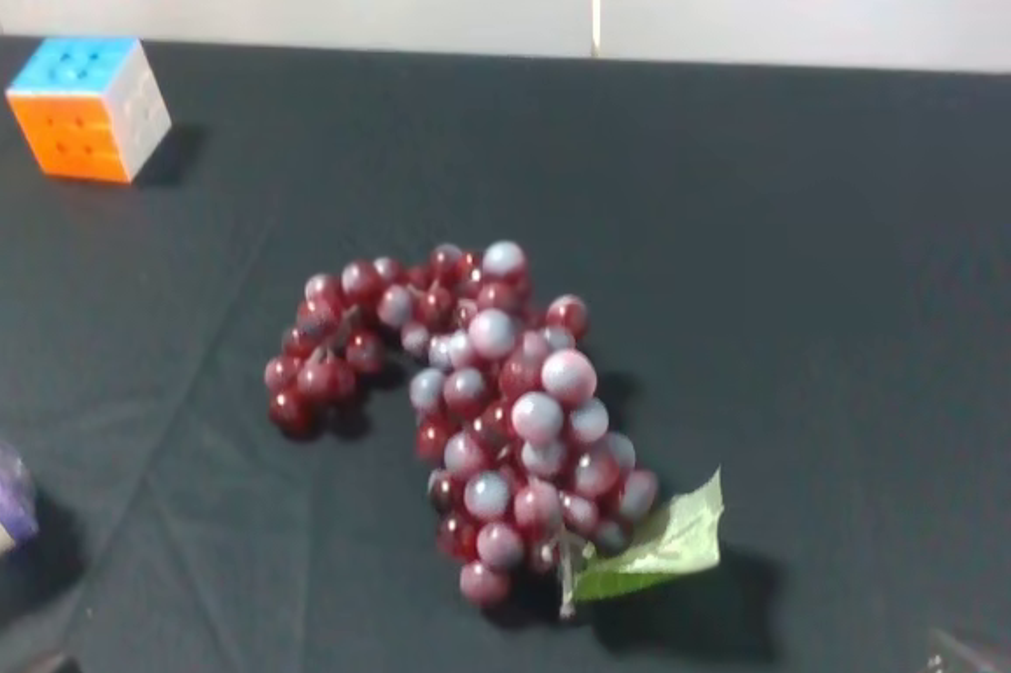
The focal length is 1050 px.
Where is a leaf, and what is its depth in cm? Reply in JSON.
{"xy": [674, 542], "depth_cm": 39.4}
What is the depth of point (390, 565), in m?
0.426
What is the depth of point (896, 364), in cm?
47.6
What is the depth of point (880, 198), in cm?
54.4
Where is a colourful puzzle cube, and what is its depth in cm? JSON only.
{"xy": [84, 97], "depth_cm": 52.7}
